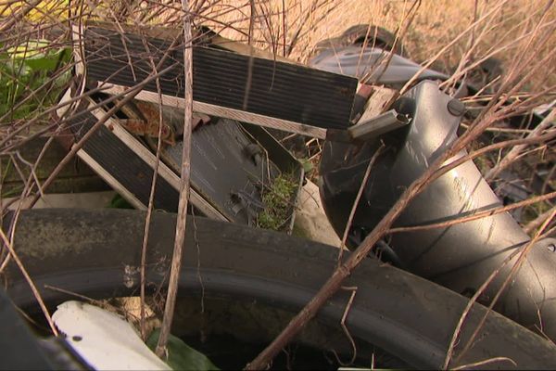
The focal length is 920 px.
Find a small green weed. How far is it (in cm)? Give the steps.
Location: (277, 202)
Edges: (267, 228), (287, 173)
Size in pixels = √((287 - 267)² + (228 - 173)²) = 59 px
Actual size ≈ 10.0 cm
Depth = focal length · actual size / size in pixels = 920 · 10.0 / 59 = 155.9 cm
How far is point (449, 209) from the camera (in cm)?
137.2
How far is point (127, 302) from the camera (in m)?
1.20
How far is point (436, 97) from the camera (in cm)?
143.7
